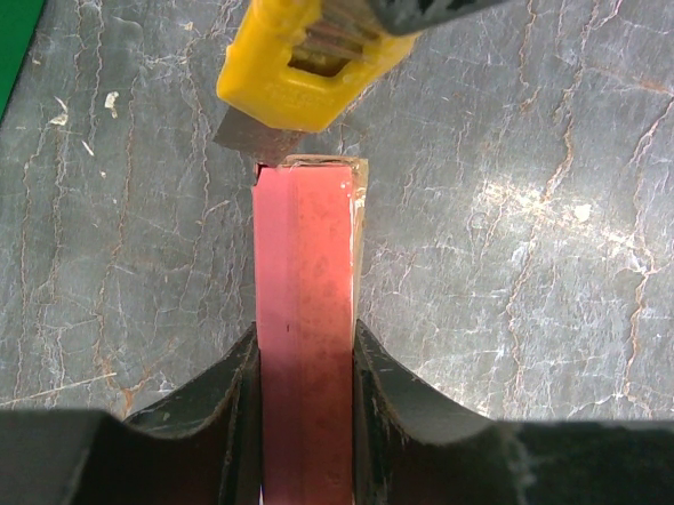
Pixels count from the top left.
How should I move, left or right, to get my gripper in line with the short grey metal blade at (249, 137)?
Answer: Left
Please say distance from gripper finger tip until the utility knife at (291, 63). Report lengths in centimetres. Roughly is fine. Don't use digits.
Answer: Ten centimetres
